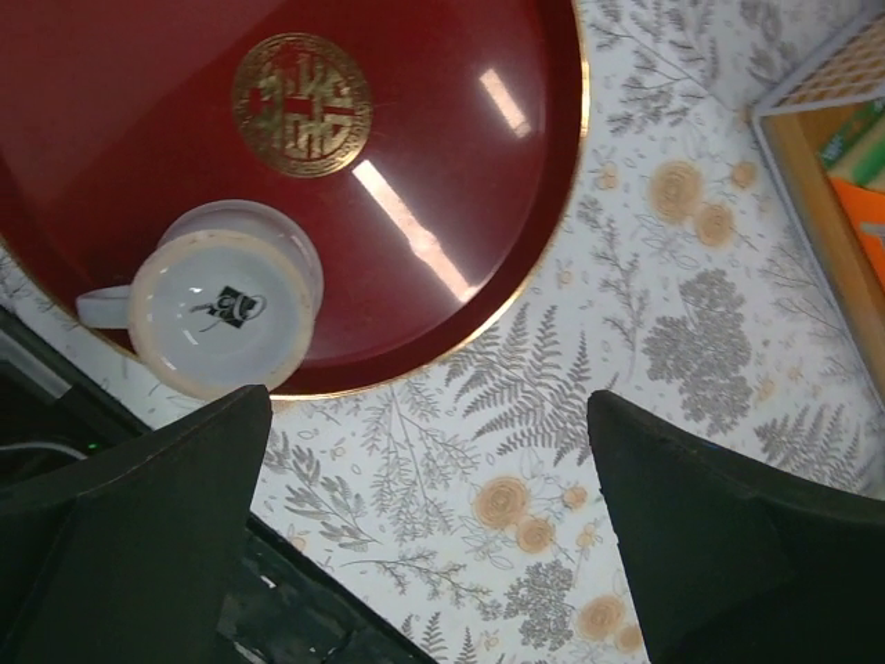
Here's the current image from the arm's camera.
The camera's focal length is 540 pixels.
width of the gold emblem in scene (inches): 2.7
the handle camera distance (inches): 9.0
